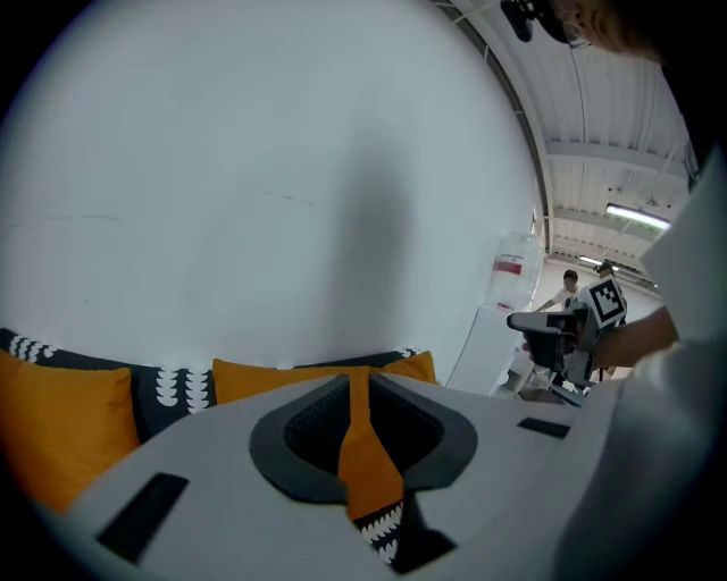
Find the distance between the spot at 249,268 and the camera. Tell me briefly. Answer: Its depth is about 27.2 cm.
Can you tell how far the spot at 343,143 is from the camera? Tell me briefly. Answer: Maybe 28.3 cm.
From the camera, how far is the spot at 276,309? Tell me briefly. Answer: It's 31.9 cm away.
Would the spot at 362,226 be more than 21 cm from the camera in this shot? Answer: yes
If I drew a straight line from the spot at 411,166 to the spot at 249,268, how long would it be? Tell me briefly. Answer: Just about 46.0 cm.
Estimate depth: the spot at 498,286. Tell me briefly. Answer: It's roughly 81.3 cm from the lens.
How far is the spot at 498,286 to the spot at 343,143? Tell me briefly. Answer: About 101.9 cm apart.
